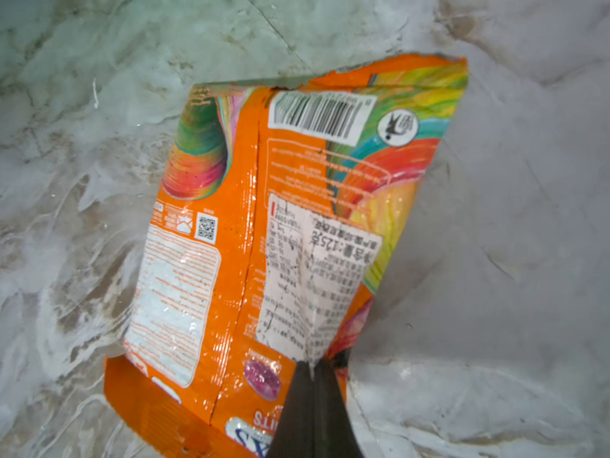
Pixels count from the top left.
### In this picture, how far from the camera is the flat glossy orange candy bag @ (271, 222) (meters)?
0.102 meters

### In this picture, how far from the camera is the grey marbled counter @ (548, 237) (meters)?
0.125 meters

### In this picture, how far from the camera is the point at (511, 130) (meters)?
0.129 meters

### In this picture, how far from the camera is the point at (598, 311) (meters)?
0.121 meters

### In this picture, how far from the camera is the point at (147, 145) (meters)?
0.158 meters

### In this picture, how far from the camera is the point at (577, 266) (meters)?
0.123 meters

